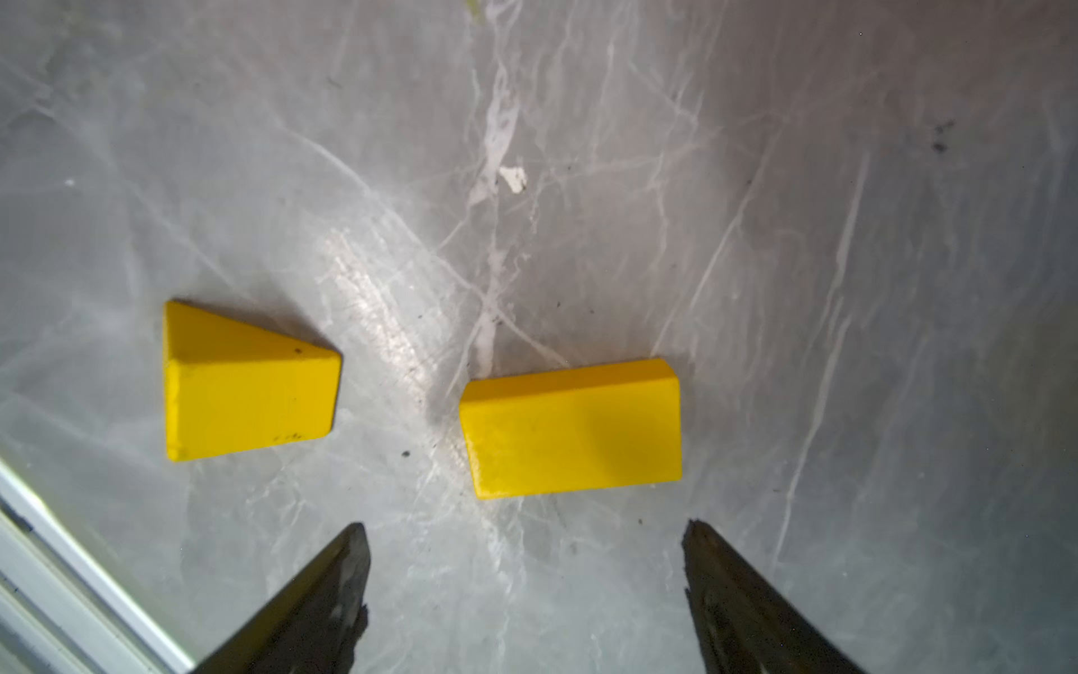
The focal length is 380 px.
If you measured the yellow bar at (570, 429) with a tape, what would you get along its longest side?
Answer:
6 cm
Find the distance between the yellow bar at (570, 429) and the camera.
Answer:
11 cm
